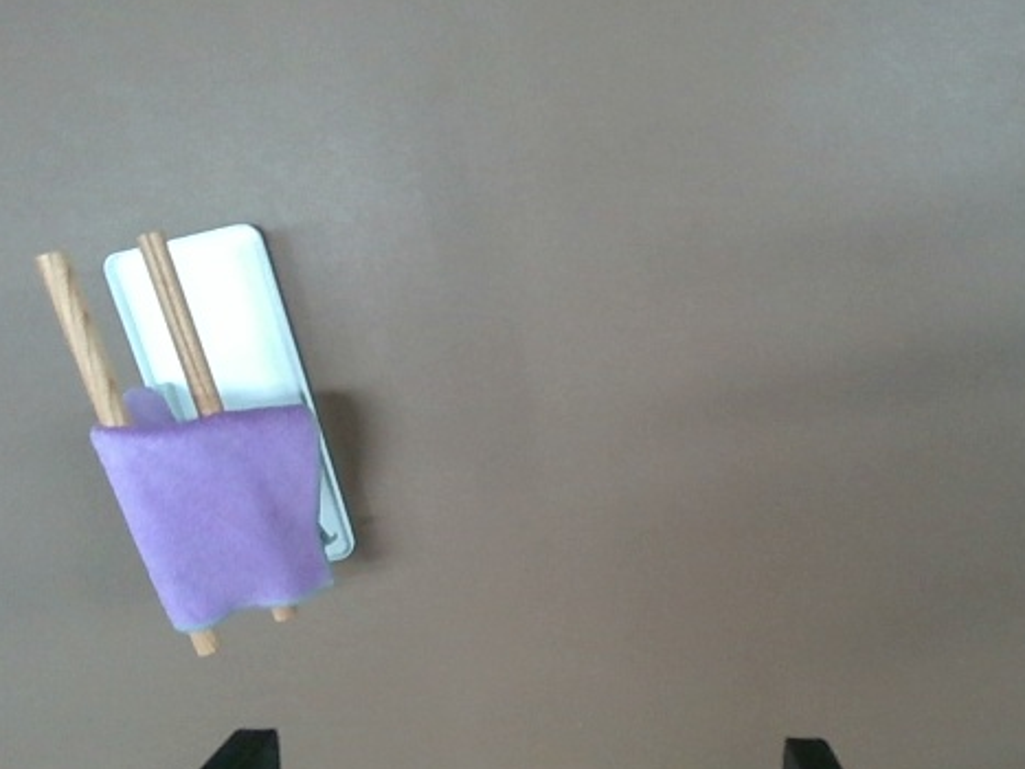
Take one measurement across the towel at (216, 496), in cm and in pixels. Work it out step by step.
Physical span: about 11.0 cm
Edge pixels: (127, 521), (318, 469)
Span in pixels = sqrt((318 - 127)^2 + (521 - 469)^2) = 198 px
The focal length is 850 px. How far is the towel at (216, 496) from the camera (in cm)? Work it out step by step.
Depth = focal length * physical span / span in pixels = 850 * 11.0 / 198 = 47.2 cm
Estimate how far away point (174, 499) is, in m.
0.472
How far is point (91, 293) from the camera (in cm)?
56.8
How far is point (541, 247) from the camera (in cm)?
56.5
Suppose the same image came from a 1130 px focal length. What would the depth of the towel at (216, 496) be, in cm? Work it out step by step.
Depth = focal length * physical span / span in pixels = 1130 * 11.0 / 198 = 62.8 cm
